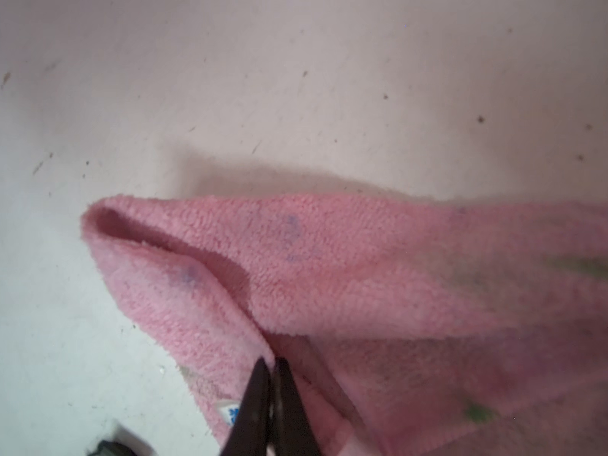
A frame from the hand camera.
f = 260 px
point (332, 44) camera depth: 4 in
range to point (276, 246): 4 in
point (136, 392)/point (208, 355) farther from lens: Point (136, 392)
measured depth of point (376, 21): 4 in
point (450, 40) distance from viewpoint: 4 in
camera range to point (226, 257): 4 in
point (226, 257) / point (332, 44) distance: 4 in
